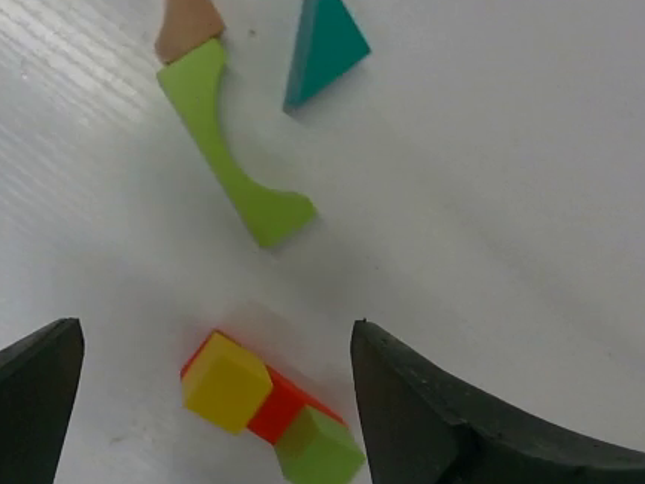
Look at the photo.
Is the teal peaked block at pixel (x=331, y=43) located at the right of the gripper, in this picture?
Yes
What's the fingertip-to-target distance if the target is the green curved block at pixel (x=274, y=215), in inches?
3.2 inches
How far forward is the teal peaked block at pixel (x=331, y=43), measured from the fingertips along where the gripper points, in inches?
4.4 inches
